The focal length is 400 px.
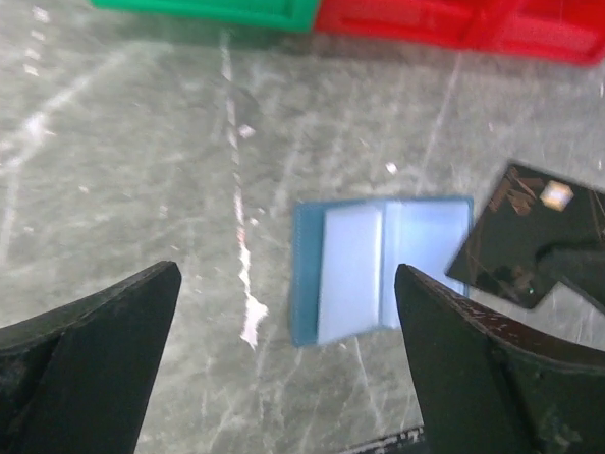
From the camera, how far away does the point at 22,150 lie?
22.5 centimetres

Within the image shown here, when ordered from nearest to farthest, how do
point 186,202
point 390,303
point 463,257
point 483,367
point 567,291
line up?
point 483,367
point 463,257
point 186,202
point 390,303
point 567,291

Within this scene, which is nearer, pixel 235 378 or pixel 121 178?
pixel 121 178

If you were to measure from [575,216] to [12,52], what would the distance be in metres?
0.305

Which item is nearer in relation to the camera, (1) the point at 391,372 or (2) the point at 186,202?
(2) the point at 186,202

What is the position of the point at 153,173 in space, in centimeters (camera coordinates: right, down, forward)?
(-9.3, -3.3, 24.9)

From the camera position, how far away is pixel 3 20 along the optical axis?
21.4cm

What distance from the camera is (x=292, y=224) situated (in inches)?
11.10

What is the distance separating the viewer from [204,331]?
273 mm

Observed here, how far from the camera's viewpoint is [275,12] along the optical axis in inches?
8.93

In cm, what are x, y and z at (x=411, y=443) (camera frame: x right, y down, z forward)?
(9.5, 18.7, 34.3)

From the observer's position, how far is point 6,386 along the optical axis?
2.55 inches

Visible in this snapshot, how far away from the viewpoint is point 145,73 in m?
0.239

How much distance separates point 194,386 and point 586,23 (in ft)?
1.348

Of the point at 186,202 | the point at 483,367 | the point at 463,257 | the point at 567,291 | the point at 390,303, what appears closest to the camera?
the point at 483,367

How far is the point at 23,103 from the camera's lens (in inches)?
8.73

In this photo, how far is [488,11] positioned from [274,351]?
270mm

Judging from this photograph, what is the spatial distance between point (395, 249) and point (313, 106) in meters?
0.121

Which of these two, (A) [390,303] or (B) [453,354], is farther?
(A) [390,303]

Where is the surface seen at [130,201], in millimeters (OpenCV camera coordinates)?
(-107, -16, 246)

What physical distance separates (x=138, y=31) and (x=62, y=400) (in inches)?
8.77

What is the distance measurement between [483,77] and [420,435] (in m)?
0.305

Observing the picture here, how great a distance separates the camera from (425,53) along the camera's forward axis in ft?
0.974
